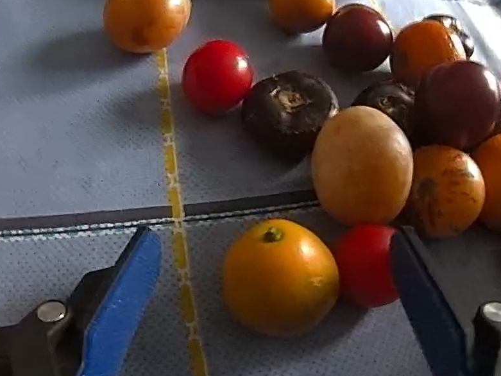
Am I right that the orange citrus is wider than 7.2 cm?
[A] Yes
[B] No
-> B
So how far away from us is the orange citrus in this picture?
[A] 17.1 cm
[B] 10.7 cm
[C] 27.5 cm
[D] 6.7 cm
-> B
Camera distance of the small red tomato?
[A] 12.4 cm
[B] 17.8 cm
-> A
